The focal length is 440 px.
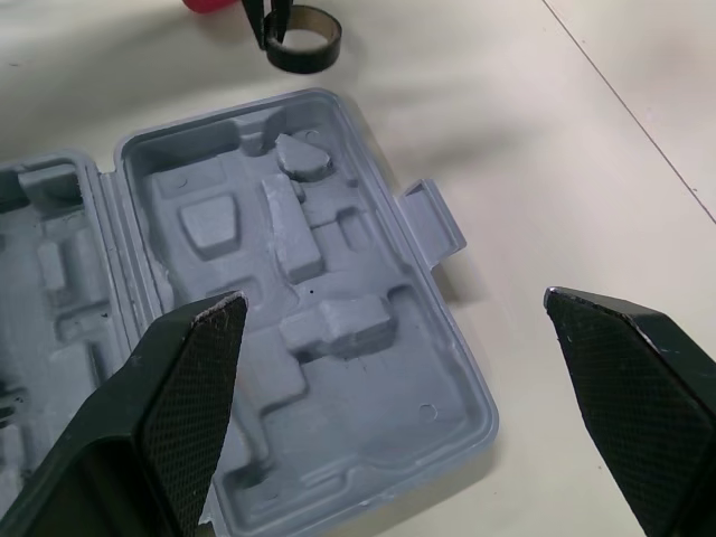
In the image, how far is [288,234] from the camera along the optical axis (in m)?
0.212

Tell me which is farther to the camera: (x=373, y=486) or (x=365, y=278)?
(x=365, y=278)

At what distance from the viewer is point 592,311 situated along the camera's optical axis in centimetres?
8.1

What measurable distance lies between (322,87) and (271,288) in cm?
13.4

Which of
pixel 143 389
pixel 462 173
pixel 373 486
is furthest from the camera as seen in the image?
pixel 462 173

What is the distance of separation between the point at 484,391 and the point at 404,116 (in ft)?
0.545

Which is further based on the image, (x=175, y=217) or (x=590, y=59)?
(x=590, y=59)

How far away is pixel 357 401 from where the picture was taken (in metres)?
0.194

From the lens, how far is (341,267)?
0.703 feet

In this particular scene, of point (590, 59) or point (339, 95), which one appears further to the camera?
point (590, 59)

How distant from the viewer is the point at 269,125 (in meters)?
0.235

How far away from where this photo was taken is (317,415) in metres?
0.189

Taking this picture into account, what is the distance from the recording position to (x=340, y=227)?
0.733ft

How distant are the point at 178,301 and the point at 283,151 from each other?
0.095m

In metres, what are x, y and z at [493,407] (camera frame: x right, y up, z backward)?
(0.056, -0.059, -0.185)

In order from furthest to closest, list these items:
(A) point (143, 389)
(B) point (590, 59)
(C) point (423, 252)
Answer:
(B) point (590, 59) > (C) point (423, 252) > (A) point (143, 389)

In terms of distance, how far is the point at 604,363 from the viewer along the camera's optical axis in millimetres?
79

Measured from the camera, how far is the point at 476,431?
18.1 centimetres

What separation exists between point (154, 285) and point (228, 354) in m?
0.124

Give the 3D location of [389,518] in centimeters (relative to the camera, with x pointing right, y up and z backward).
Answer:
(1.2, -10.3, -17.9)

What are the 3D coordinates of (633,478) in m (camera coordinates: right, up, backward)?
(0.046, -0.035, -0.073)

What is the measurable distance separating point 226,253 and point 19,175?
0.332ft

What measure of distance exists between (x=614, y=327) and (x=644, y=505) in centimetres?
2.9
